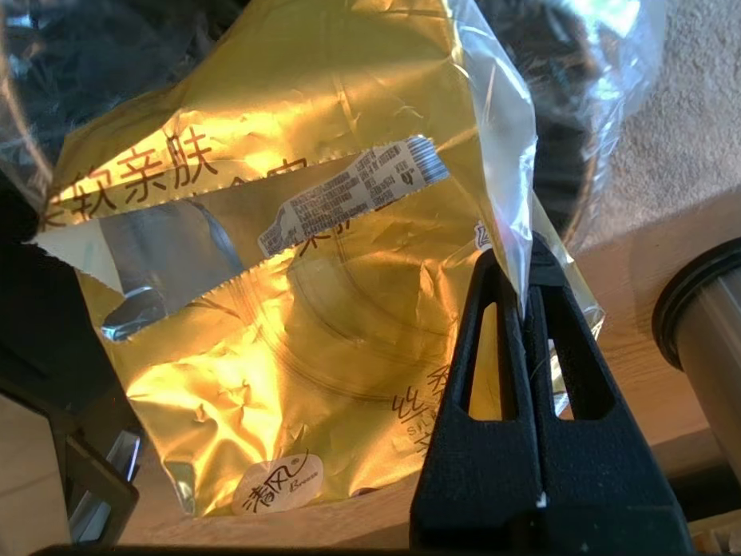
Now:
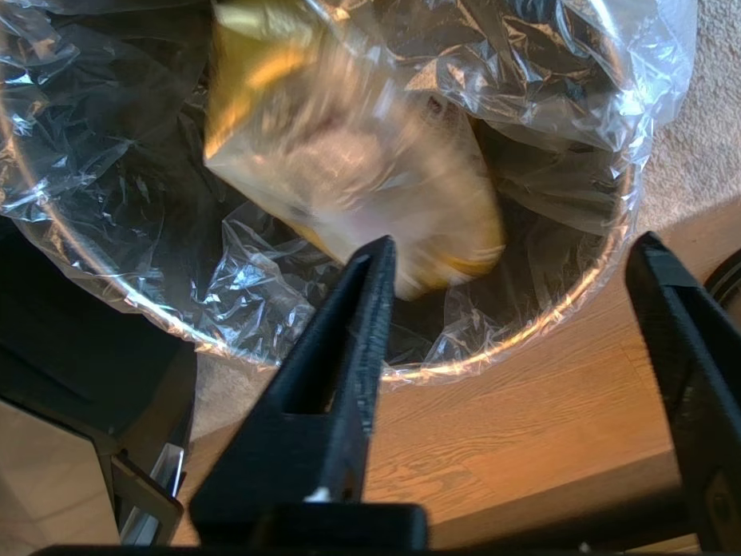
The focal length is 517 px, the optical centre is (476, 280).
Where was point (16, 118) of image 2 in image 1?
[12, 59]
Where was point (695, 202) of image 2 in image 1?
[657, 208]
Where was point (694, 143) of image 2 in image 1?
[659, 150]
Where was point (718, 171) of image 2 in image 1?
[680, 179]
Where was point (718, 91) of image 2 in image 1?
[682, 102]
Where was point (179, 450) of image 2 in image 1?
[134, 439]
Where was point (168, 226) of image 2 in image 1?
hidden
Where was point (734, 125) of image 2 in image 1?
[696, 135]
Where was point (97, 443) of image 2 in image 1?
[53, 420]
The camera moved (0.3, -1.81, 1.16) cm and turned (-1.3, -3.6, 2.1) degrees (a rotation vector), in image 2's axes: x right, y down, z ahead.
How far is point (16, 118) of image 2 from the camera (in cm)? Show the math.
Same point in image 1: (12, 59)
Lens distortion: small
Without the rotation = (12, 59) rotated by (1.3, 3.6, -2.1) degrees = (56, 73)
Shift in y = 73 - 118 = -45 px
Pixels from centre = 73 - 280 = -207 px
Depth = (focal length · move down - pixels from centre · move ahead) / shift = (517 · (-1.81) - (-207) · 1.16) / (-45) = (-935.77 - (-240.12)) / (-45) = -695.65 / (-45) = 15.5 cm
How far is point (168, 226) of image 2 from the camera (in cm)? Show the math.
Same point in image 1: hidden, so can't triangulate
Depth by eye ≈ 21.5 cm
